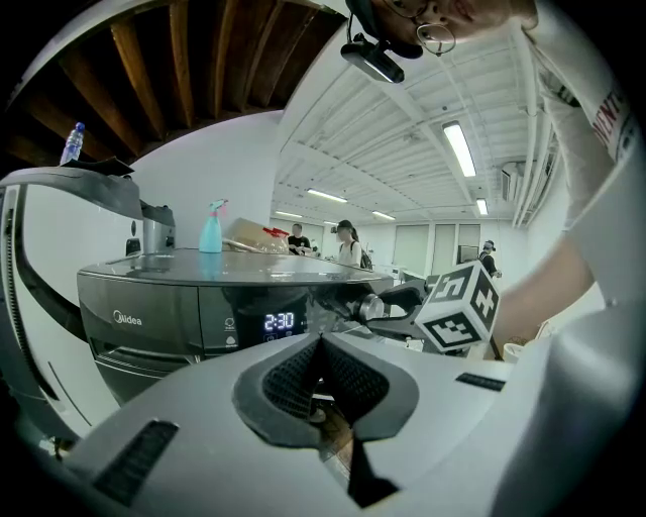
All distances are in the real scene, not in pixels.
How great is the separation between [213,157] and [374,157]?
253.8 centimetres

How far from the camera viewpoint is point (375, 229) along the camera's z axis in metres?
5.307

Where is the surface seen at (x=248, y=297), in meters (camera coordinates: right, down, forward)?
(-0.090, 0.048, 0.175)

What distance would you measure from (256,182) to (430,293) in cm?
195.2

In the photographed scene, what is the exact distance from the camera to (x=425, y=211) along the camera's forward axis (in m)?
4.289

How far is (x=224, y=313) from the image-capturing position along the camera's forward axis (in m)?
0.160

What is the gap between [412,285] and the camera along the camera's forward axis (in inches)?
9.77

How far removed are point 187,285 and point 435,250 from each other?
230.33 inches

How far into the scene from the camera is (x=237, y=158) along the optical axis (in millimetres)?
1341

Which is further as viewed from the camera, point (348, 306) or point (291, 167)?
point (291, 167)

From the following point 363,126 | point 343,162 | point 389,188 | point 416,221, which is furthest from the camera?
point 416,221

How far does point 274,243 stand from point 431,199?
4.587m

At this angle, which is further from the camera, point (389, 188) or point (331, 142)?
point (389, 188)

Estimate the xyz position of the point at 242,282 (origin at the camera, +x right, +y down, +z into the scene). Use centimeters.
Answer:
(-9.7, 2.9, 17.4)

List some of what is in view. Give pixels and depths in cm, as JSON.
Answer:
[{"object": "little lit display", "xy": [279, 322], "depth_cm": 19.4}, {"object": "blue spray bottle", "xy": [211, 228], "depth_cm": 46.6}]

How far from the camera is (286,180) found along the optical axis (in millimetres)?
3832

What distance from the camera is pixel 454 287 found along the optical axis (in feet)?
0.436

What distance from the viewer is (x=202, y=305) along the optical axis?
147 millimetres
